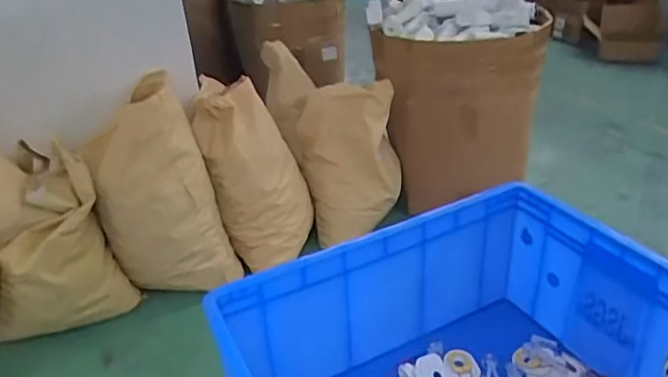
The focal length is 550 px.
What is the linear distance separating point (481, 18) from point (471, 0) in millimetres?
57

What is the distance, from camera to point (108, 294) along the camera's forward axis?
159.5 centimetres

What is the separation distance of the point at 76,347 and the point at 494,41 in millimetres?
1438

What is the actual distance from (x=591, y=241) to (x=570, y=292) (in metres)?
0.095

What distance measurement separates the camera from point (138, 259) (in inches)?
64.12

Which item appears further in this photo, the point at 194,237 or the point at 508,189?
the point at 194,237

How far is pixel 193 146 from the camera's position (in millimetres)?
1673

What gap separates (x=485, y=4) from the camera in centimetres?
158.0

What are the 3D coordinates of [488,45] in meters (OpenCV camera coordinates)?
(0.428, -0.395, 1.513)

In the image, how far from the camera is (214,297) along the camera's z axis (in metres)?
0.668

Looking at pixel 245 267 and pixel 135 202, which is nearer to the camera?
pixel 135 202

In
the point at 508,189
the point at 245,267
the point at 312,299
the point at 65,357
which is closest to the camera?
the point at 312,299

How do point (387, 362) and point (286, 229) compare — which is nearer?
point (387, 362)

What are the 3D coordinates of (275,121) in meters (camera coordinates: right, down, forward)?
(-0.208, -0.237, 1.937)

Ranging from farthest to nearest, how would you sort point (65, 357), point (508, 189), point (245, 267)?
point (245, 267)
point (65, 357)
point (508, 189)

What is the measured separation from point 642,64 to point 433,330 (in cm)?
219.6

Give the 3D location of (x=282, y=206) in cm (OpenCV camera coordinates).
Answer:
(-15.9, 5.6, 169.8)

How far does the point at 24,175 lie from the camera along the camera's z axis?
1.600 metres

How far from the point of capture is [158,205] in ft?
5.066

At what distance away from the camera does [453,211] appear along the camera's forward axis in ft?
2.631

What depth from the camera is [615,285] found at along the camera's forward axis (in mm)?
720

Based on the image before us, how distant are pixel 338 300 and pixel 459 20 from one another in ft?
3.533

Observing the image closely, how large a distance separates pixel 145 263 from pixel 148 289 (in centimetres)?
12.0
